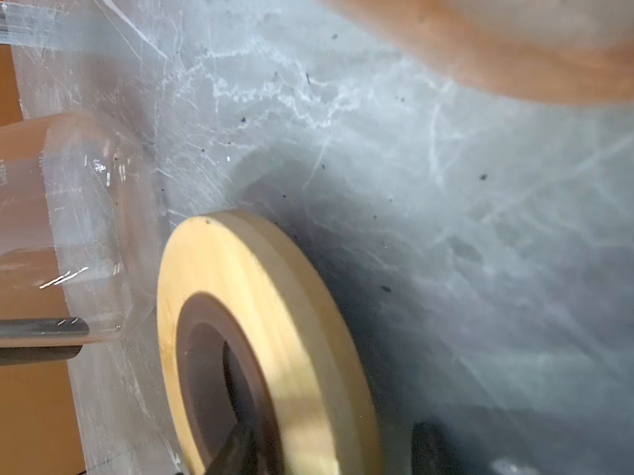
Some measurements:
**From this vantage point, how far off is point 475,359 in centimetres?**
8.4

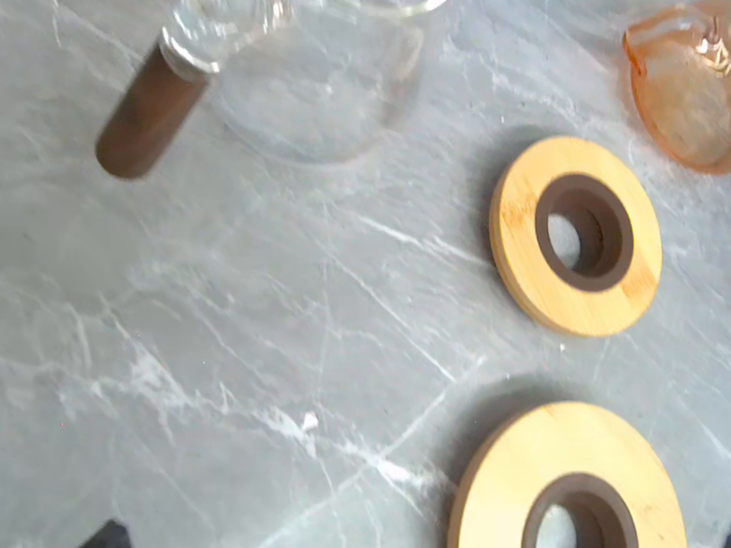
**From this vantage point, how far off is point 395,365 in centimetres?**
29.2

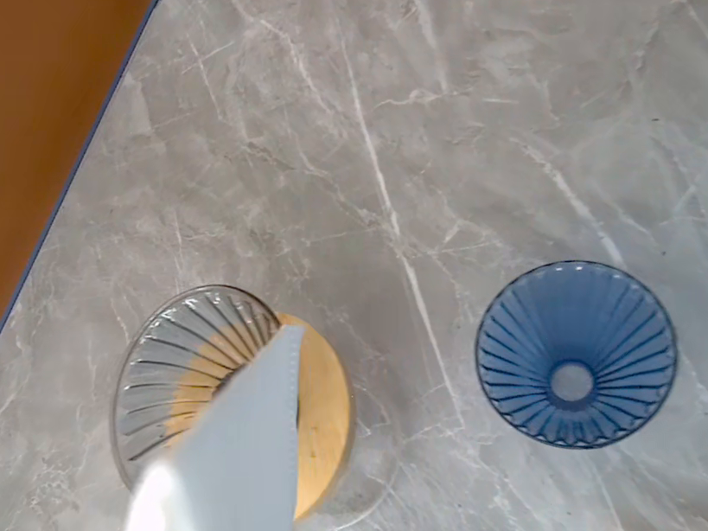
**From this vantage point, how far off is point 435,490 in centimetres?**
39.0

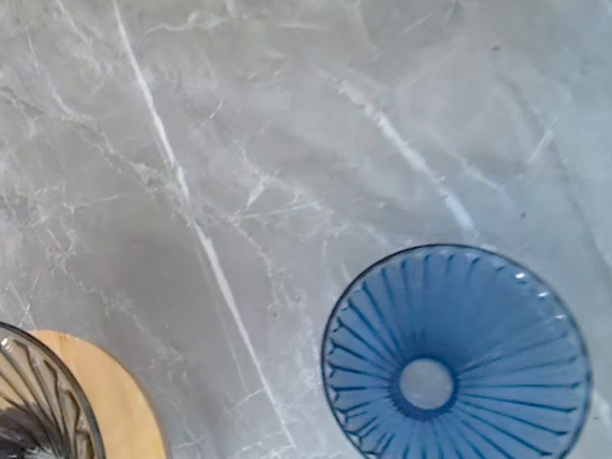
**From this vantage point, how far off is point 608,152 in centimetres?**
39.1

